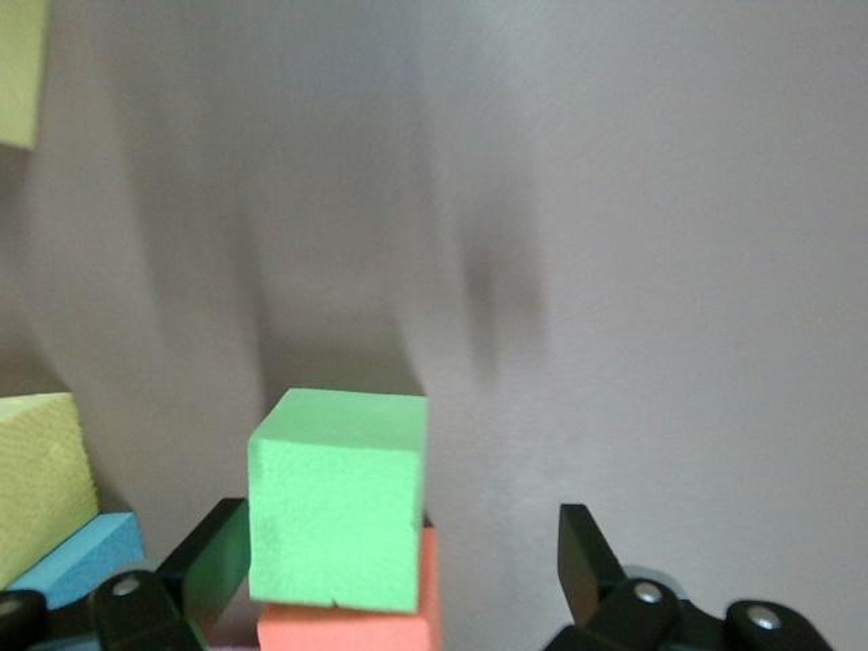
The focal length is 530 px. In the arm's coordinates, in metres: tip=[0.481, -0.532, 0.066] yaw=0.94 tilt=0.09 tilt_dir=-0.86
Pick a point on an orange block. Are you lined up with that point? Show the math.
Orange block: pixel (288, 627)
Going straight down, the gripper lands at: (406, 524)
Offset right in the picture ≈ -0.043 m
Offset up in the picture ≈ -0.040 m
Picture right, in the arm's axes = (cos(yaw), sin(yaw)) = (cos(0.94), sin(0.94)) = (0.590, 0.808)
Picture up, in the arm's axes = (-sin(yaw), cos(yaw)) = (-0.808, 0.590)
Move = offset right · picture right + offset up · picture up = -0.043 · (0.590, 0.808) + (-0.040) · (-0.808, 0.590) = (0.007, -0.058) m
Goal = tip + move = (0.481, -0.532) + (0.007, -0.058) = (0.488, -0.590) m
Length of the move = √(0.007² + (-0.058)²) = 0.058 m
Lined up (within 0.02 m)? 0.058 ≥ 0.02, so no
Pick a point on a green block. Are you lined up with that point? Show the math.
Green block: pixel (335, 457)
Going straight down, the gripper lands at: (406, 524)
Offset right in the picture ≈ -0.022 m
Offset up in the picture ≈ 0.023 m
Picture right, in the arm's axes = (cos(yaw), sin(yaw)) = (cos(0.94), sin(0.94)) = (0.590, 0.808)
Picture up, in the arm's axes = (-sin(yaw), cos(yaw)) = (-0.808, 0.590)
Move = offset right · picture right + offset up · picture up = -0.022 · (0.590, 0.808) + 0.023 · (-0.808, 0.590) = (-0.032, -0.004) m
Goal = tip + move = (0.481, -0.532) + (-0.032, -0.004) = (0.449, -0.536) m
Length of the move = √((-0.032)² + (-0.004)²) = 0.032 m
Lined up (within 0.02 m)? 0.032 ≥ 0.02, so no
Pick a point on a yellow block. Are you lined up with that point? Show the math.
Yellow block: pixel (46, 482)
Going straight down, the gripper lands at: (406, 524)
Offset right in the picture ≈ -0.154 m
Offset up in the picture ≈ -0.006 m, ignoring height (the point only appears above the landing spot because of the viewpoint)
Picture right, in the arm's axes = (cos(yaw), sin(yaw)) = (cos(0.94), sin(0.94)) = (0.590, 0.808)
Picture up, in the arm's axes = (-sin(yaw), cos(yaw)) = (-0.808, 0.590)
Move = offset right · picture right + offset up · picture up = -0.154 · (0.590, 0.808) + (-0.006) · (-0.808, 0.590) = (-0.086, -0.128) m
Goal = tip + move = (0.481, -0.532) + (-0.086, -0.128) = (0.395, -0.660) m
Length of the move = √((-0.086)² + (-0.128)²) = 0.154 m
Lined up (within 0.02 m)? 0.154 ≥ 0.02, so no
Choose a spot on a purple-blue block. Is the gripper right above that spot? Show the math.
Purple-blue block: pixel (106, 543)
Going straight down, the gripper lands at: (406, 524)
Offset right in the picture ≈ -0.137 m
Offset up in the picture ≈ -0.038 m
Picture right, in the arm's axes = (cos(yaw), sin(yaw)) = (cos(0.94), sin(0.94)) = (0.590, 0.808)
Picture up, in the arm's axes = (-sin(yaw), cos(yaw)) = (-0.808, 0.590)
Move = offset right · picture right + offset up · picture up = -0.137 · (0.590, 0.808) + (-0.038) · (-0.808, 0.590) = (-0.050, -0.133) m
Goal = tip + move = (0.481, -0.532) + (-0.050, -0.133) = (0.431, -0.665) m
Length of the move = √((-0.050)² + (-0.133)²) = 0.142 m
Lined up (within 0.02 m)? 0.142 ≥ 0.02, so no
